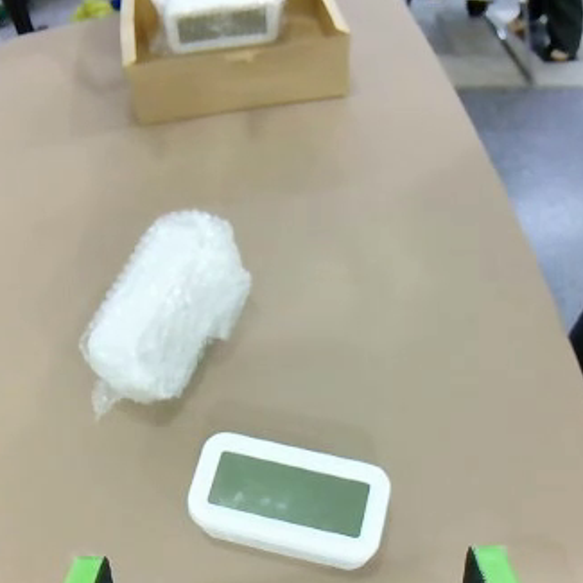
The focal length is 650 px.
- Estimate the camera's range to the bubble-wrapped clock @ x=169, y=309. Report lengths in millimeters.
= 481
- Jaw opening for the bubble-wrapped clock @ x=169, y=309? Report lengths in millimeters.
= 88
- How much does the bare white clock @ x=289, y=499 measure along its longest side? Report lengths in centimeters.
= 13.6
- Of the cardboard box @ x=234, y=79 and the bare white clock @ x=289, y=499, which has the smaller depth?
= bare white clock
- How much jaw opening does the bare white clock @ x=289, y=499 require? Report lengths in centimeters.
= 7.5
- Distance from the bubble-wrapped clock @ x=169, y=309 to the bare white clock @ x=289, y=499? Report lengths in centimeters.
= 16.6
